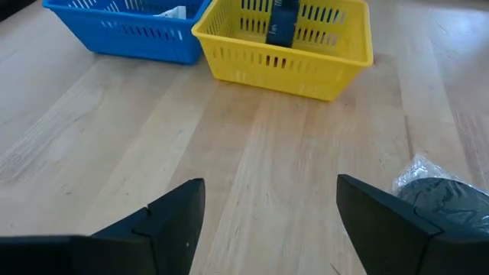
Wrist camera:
Question: Moving the tray at pixel 306,72 toward the pouch at pixel 435,194: up or down, as seen in the picture?
Answer: Down.

Question: For a robot that picked up the tray at pixel 306,72, which way would it carry it to reach the pouch at pixel 435,194, left or right in the frame?
Answer: Right.

